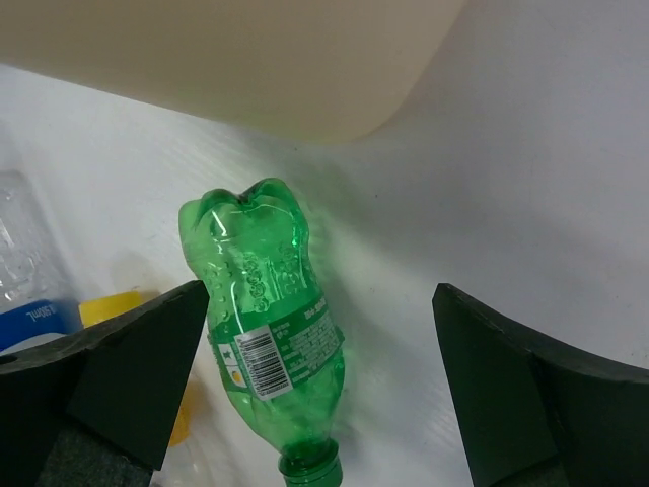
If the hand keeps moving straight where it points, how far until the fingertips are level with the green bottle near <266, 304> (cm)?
0.8 cm

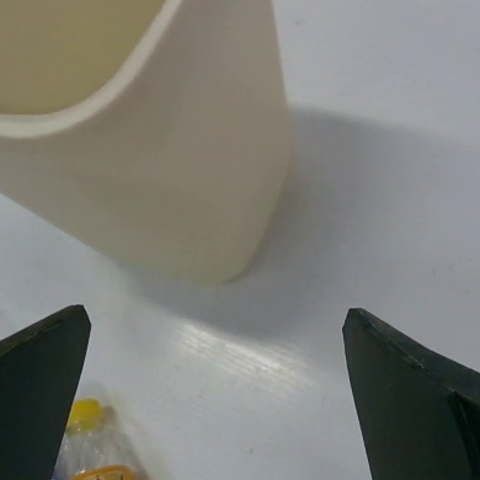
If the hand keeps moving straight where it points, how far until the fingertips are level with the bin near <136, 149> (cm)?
10.3 cm

